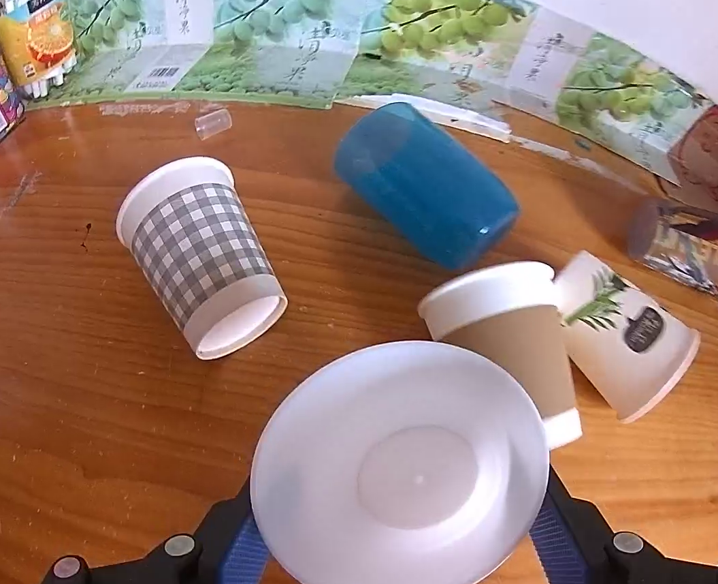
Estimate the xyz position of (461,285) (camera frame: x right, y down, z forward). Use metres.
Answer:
(0.044, -0.003, 0.179)

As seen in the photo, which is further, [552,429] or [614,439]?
[614,439]

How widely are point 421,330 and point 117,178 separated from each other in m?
0.250

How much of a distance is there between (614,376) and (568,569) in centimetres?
15.8

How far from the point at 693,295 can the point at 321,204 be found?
0.318m

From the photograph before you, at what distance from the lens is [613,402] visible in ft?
0.643

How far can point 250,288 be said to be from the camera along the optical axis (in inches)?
7.11

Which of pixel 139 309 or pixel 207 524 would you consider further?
pixel 139 309

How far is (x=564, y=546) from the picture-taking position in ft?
0.224

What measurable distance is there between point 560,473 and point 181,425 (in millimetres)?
209

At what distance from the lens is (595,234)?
0.294 metres

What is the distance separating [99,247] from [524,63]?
1.309 feet

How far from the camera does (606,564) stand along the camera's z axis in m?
0.057

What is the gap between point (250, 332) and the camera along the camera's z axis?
0.686 feet

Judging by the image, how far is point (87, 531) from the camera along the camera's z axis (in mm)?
159

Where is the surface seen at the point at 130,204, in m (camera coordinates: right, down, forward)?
(-0.114, -0.047, 0.184)

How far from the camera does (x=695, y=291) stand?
284 millimetres

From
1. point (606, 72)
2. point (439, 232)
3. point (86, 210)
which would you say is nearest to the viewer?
point (439, 232)

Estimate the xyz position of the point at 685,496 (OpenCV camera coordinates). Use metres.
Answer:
(0.221, 0.131, 0.194)

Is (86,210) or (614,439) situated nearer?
(614,439)

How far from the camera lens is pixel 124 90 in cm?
33.3

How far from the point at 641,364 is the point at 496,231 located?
10.6 centimetres

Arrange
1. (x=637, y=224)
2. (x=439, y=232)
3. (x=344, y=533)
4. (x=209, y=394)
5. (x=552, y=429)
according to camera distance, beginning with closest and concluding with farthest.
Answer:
1. (x=344, y=533)
2. (x=552, y=429)
3. (x=209, y=394)
4. (x=439, y=232)
5. (x=637, y=224)
